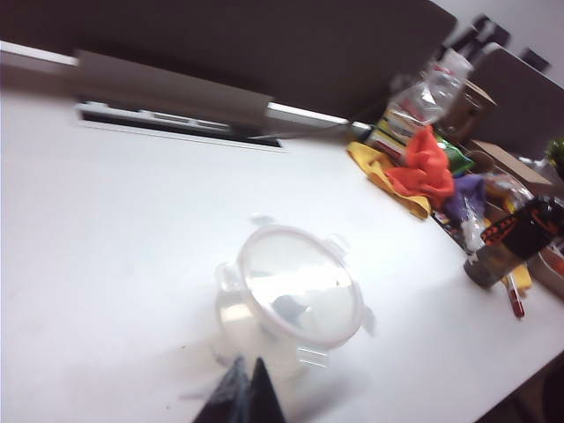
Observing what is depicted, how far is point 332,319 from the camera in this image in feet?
1.454

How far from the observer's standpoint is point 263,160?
2.428 feet

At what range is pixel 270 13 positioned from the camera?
0.694m

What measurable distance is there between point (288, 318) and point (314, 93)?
2.007 feet

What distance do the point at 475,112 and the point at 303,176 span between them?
55.2cm

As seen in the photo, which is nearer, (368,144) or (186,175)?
(186,175)

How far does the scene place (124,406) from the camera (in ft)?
1.117

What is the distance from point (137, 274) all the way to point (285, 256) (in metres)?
0.169

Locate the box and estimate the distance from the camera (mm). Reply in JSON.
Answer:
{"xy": [265, 340], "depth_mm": 462}

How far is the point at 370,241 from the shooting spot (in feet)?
2.398

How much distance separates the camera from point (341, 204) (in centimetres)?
77.2

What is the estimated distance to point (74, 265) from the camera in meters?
0.409

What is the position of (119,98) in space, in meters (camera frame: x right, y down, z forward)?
(-0.273, -0.184, 0.646)

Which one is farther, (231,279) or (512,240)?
(512,240)

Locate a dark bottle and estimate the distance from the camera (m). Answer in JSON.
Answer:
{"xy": [507, 251], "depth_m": 0.780}

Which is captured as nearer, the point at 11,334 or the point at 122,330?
the point at 11,334

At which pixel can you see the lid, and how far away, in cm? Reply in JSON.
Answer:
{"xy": [300, 282], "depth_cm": 46.9}

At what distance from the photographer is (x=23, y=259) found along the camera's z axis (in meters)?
0.386

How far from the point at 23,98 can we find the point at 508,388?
2.722ft

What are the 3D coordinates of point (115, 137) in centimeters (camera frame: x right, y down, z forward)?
(-25.1, -10.9, 58.0)
